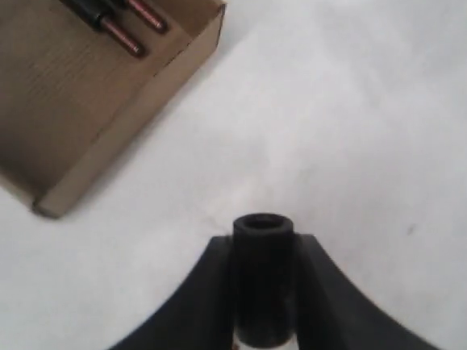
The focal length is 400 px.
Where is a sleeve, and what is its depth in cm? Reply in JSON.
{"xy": [261, 297], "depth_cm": 10.5}
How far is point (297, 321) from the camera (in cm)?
10.6
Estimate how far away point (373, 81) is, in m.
0.249
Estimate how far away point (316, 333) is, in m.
0.081
